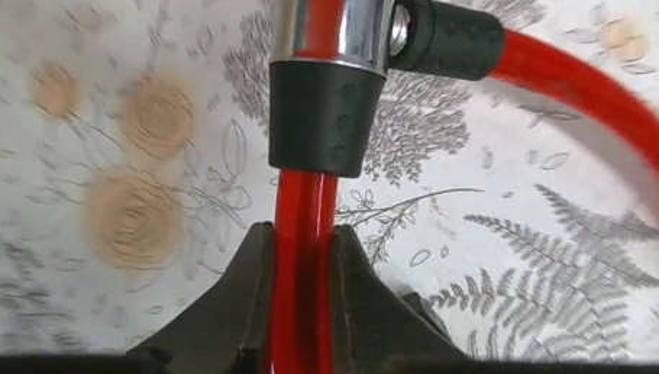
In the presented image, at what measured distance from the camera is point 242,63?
22.1 cm

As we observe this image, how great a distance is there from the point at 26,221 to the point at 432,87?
0.161m

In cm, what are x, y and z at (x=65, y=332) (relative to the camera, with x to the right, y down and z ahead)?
(-10.4, 5.7, 24.6)

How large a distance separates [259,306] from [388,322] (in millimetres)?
20

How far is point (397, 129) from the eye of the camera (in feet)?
0.737

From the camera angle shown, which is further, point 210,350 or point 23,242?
point 23,242

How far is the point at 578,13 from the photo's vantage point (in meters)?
0.214

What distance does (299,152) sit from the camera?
4.83 inches

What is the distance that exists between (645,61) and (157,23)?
6.80 inches

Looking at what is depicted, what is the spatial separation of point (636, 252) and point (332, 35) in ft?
0.555

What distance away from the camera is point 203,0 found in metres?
0.216

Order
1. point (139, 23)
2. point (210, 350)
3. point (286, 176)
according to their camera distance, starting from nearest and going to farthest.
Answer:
1. point (210, 350)
2. point (286, 176)
3. point (139, 23)

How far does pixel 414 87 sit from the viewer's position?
22.1cm

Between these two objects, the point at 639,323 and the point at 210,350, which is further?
the point at 639,323

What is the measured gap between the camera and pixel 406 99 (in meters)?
0.222

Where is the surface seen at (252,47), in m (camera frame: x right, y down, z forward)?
(-0.028, -0.050, 0.220)

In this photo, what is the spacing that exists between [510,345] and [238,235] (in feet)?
0.367

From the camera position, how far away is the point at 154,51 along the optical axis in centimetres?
22.1

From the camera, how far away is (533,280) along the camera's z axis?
0.236 m

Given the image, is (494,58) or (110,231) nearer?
(494,58)

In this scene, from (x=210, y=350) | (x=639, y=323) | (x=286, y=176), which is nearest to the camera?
(x=210, y=350)

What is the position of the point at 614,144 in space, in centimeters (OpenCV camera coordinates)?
(10.2, -1.6, 22.4)

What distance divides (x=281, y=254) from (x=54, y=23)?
148mm
